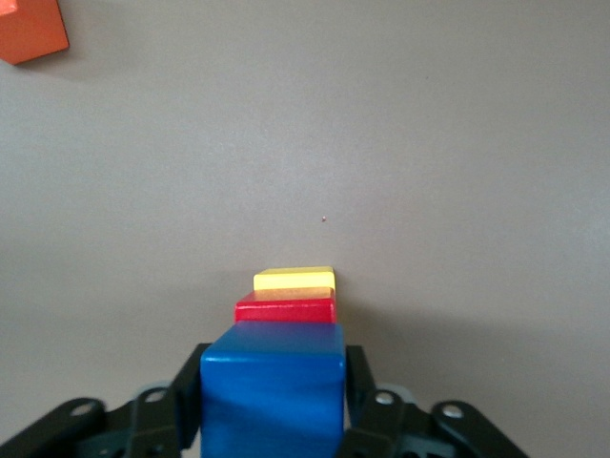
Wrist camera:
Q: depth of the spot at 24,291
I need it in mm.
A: 286 millimetres.
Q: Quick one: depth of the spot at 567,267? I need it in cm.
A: 26.2 centimetres.
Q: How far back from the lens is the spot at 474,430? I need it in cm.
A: 9.8 centimetres.
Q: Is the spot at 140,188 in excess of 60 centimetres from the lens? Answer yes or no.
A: No.
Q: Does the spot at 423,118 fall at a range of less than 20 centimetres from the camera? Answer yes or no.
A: No.
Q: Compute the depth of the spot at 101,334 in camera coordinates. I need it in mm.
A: 282 millimetres.
